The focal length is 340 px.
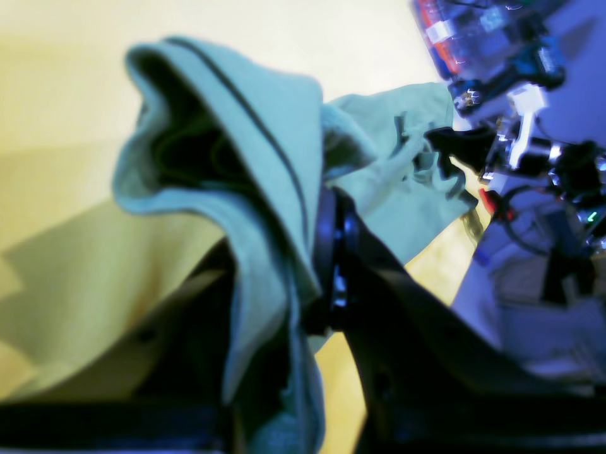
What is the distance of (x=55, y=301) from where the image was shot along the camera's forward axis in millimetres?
125

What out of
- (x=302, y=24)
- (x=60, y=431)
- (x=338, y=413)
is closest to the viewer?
(x=60, y=431)

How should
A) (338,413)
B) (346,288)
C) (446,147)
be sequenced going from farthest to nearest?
(446,147)
(338,413)
(346,288)

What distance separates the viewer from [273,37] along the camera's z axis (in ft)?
0.88

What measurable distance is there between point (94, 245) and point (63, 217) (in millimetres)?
15

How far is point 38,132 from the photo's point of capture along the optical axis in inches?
5.35

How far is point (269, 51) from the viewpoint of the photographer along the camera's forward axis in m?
0.26

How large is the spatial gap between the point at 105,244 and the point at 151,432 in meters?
0.12

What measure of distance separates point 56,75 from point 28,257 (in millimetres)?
80

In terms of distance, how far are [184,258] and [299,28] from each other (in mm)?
238

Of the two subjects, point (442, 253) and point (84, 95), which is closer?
point (84, 95)

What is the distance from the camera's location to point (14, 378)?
11.2cm

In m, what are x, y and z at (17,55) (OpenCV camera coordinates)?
(-0.116, -0.070, 0.138)

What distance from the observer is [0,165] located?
0.12m

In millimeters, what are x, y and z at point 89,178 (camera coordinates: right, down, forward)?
(-90, -20, 144)

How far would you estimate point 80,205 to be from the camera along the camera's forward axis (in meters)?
0.14

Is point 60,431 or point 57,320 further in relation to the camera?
point 57,320

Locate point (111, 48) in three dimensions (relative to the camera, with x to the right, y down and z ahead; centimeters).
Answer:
(-9.4, -8.7, 16.7)

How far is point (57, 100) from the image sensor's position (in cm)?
14.4

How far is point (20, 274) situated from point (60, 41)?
104 mm

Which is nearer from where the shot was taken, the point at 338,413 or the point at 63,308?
the point at 63,308

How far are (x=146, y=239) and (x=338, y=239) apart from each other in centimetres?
9.7

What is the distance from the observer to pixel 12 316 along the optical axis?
116 millimetres
